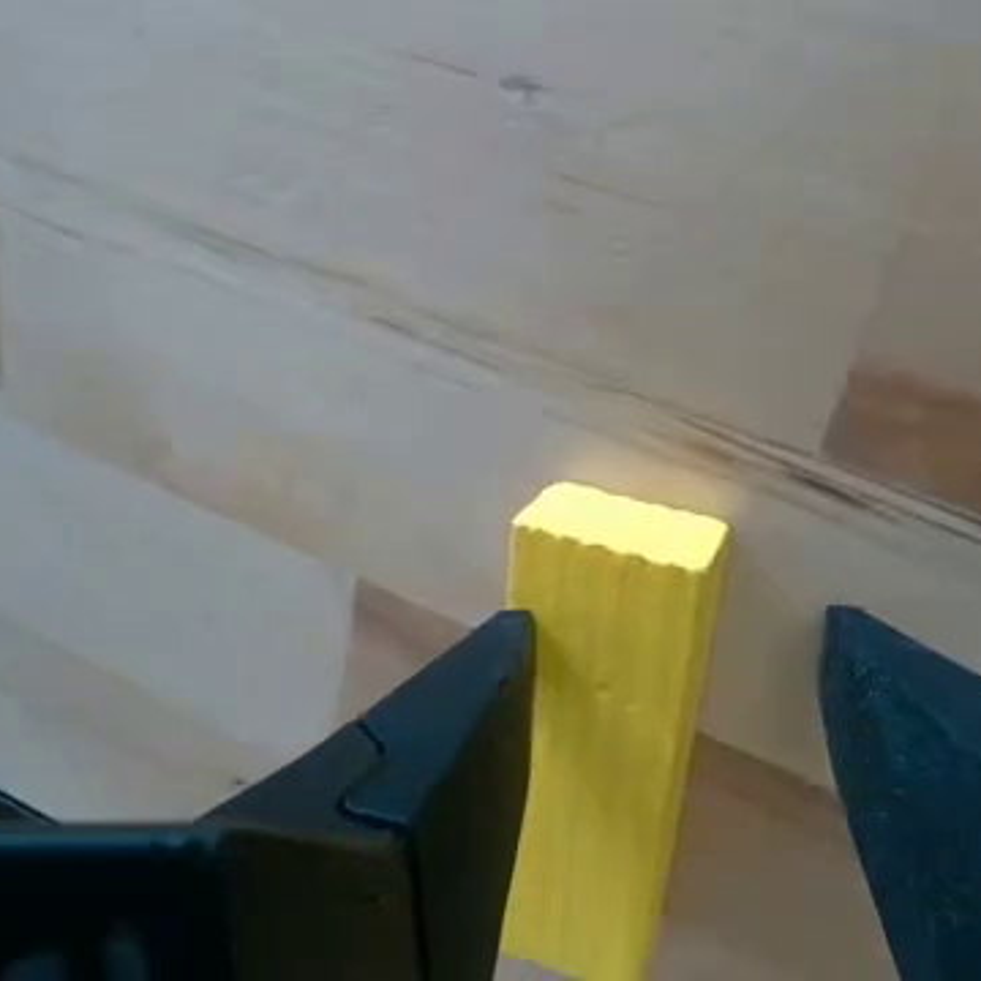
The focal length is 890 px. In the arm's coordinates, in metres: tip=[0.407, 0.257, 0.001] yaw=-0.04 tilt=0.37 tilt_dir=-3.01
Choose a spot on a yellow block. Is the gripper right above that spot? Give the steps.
Yellow block: at (619, 559)
Going straight down, the gripper lands at: (687, 643)
Gap right in the picture ≈ -0.006 m
Gap up in the picture ≈ 0.014 m
Picture right, in the arm's axes = (cos(yaw), sin(yaw)) = (cos(-0.04), sin(-0.04)) = (0.999, -0.040)
Picture up, in the arm's axes = (-sin(yaw), cos(yaw)) = (0.040, 0.999)
Move = gap right × picture right + gap up × picture up = -0.006 × (0.999, -0.040) + 0.014 × (0.040, 0.999) = (-0.005, 0.014) m
Target = tip + move = (0.407, 0.257) + (-0.005, 0.014) = (0.402, 0.271) m
Distance to move = √((-0.005)² + 0.014²) = 0.015 m
Lined up (within 0.02 m)? 0.015 < 0.02, so yes
